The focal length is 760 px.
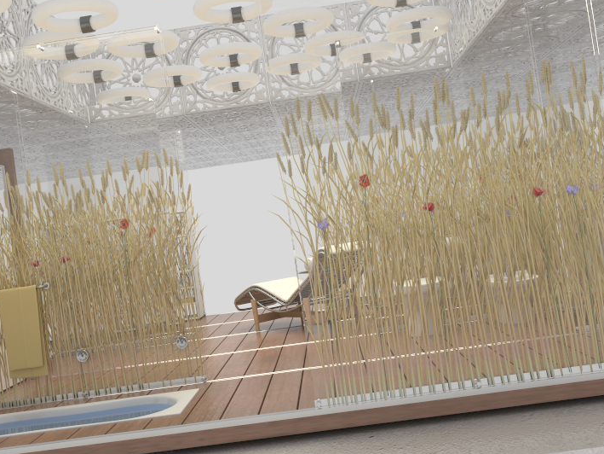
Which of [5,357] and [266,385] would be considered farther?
[5,357]

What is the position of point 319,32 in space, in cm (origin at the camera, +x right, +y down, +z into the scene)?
(9, -108, 417)

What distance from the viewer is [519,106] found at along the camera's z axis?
4.13 m

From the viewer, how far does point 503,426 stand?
397 centimetres

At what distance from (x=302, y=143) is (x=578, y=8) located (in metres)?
1.68

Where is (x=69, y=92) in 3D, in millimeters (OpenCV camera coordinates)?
(-1699, -980, 5471)

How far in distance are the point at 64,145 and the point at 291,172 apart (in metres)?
2.14

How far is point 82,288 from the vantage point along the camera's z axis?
5466 millimetres

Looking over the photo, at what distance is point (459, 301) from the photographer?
4143mm

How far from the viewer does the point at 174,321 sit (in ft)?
17.9

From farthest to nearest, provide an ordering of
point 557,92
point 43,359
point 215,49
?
1. point 215,49
2. point 43,359
3. point 557,92

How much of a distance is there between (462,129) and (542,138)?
0.44 meters

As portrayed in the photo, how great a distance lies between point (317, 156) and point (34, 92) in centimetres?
250

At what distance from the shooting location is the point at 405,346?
415 cm

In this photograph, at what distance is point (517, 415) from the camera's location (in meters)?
4.14

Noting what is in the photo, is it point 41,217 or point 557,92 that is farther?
point 41,217

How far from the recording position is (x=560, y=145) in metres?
4.13

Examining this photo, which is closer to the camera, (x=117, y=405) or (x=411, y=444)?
(x=411, y=444)

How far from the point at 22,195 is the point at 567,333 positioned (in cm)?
382

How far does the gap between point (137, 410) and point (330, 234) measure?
191 centimetres

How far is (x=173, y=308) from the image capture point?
5449 mm

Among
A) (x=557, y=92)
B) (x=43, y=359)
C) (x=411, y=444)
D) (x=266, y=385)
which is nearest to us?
(x=411, y=444)

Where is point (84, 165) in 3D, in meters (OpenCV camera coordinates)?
(-1.58, -0.44, 5.47)
